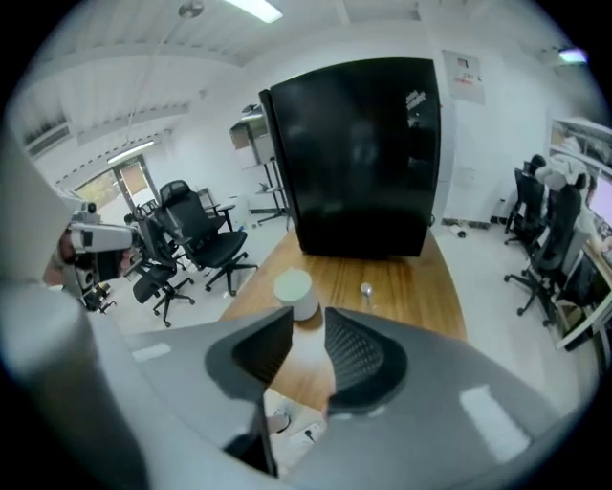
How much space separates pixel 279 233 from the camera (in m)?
2.093

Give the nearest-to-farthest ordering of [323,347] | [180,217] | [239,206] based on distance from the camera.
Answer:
1. [323,347]
2. [180,217]
3. [239,206]

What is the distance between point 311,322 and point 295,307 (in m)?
0.070

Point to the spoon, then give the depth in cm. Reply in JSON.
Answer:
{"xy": [365, 291], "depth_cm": 32.3}

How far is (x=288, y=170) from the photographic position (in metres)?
0.341

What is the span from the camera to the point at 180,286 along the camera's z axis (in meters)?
1.366

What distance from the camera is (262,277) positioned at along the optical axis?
1.457 ft

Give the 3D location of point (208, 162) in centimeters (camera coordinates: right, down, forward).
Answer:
(-225.2, -177.7, 266.9)

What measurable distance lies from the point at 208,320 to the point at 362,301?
4.777ft

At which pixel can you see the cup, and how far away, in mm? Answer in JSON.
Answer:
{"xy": [295, 293], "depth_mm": 267}

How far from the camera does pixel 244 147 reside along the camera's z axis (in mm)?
1826

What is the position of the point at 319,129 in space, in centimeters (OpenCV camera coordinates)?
(2.6, -23.0, 25.6)

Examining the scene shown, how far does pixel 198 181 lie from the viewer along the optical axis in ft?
10.448

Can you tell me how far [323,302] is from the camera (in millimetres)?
334

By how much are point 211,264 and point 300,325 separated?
1122mm

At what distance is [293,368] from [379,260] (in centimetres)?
35.7

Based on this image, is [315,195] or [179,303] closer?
[315,195]

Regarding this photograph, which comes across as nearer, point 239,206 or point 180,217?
point 180,217

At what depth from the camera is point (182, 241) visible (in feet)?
2.915
